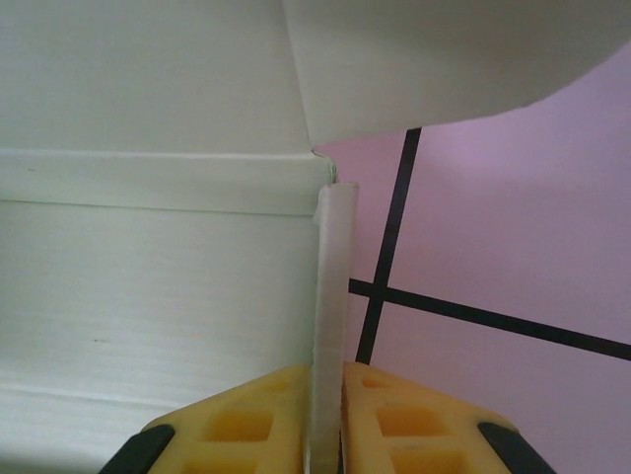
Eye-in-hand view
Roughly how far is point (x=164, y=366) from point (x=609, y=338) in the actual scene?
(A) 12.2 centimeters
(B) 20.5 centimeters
(A)
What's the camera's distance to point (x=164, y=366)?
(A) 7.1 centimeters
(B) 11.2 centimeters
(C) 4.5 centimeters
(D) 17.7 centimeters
(B)
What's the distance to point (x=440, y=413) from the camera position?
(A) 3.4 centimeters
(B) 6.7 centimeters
(B)
